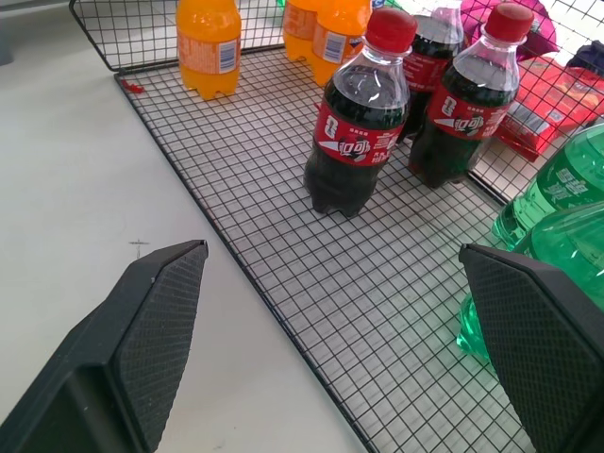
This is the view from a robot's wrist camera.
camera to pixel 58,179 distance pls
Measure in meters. Depth: 0.303 m.
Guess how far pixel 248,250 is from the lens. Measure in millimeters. 290 mm from the camera.
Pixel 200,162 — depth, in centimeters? 34.3 cm.
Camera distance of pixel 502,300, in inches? Maybe 3.2 in.
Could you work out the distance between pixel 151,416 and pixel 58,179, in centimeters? Straight line: 30.1 cm.
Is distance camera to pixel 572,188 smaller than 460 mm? Yes.
